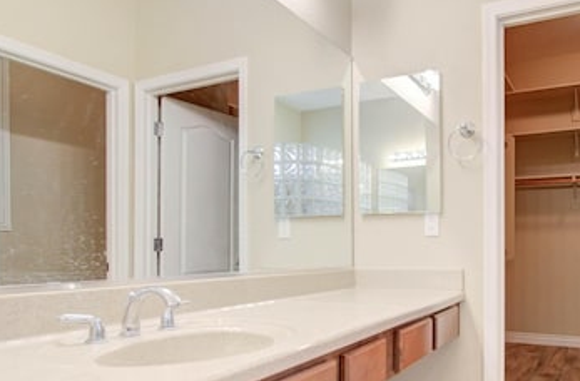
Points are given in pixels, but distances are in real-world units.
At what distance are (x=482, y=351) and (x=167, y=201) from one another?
4.74 ft

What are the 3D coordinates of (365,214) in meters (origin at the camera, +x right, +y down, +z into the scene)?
(0.38, 0.13, 2.40)

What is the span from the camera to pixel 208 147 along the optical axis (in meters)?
1.80

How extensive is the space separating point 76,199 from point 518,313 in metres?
4.31

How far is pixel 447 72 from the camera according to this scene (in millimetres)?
2219

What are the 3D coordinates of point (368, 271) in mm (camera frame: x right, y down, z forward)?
(387, 398, 2327)

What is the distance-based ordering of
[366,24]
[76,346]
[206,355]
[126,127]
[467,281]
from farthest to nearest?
1. [366,24]
2. [467,281]
3. [126,127]
4. [206,355]
5. [76,346]

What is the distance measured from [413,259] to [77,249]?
1.46 meters

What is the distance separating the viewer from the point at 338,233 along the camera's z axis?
234 cm

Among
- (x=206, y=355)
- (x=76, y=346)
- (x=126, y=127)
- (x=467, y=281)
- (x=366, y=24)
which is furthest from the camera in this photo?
(x=366, y=24)

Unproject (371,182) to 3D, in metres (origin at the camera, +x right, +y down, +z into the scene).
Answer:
(0.41, -0.03, 2.42)

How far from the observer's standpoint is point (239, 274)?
1.76 meters

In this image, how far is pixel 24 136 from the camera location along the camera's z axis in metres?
1.23

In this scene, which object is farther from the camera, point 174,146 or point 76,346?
point 174,146

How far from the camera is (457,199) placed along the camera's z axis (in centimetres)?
213

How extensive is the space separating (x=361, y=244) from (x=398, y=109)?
672 mm

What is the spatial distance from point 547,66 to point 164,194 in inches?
138

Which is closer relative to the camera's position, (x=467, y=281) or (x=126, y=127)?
(x=126, y=127)

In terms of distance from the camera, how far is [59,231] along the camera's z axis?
1.26 metres

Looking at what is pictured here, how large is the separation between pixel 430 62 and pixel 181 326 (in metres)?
1.65

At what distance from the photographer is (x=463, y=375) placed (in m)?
2.03

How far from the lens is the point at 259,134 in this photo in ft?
6.55
